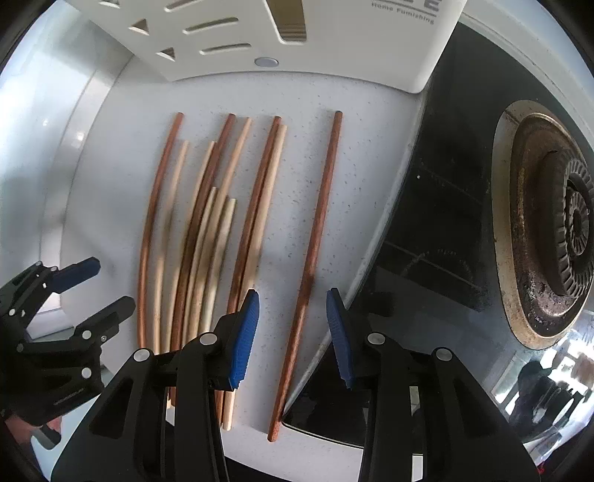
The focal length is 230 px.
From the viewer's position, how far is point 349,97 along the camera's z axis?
11.8 centimetres

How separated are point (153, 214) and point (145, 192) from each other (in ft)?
0.076

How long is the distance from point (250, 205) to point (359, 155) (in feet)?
0.229

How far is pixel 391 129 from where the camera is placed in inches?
4.54

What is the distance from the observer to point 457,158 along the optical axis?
0.342 ft

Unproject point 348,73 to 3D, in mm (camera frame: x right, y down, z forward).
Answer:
(31, -100, 103)

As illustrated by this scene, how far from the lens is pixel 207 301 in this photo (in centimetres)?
13.6

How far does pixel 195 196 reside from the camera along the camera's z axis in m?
0.137

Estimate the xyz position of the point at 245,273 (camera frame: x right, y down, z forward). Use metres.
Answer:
(-0.029, 0.017, 0.131)

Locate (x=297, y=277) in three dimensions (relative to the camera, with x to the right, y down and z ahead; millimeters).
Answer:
(1, 19, 129)

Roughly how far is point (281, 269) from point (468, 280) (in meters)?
0.114

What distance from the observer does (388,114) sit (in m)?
0.115

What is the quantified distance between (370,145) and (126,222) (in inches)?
7.53

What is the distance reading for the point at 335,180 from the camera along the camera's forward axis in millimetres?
123

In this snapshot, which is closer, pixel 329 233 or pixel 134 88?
pixel 329 233

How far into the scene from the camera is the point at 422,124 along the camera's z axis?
10.9 centimetres

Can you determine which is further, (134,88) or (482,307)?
(134,88)

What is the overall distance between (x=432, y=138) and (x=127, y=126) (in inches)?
9.77

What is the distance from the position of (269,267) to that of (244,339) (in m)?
0.054

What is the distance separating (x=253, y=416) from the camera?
0.460ft
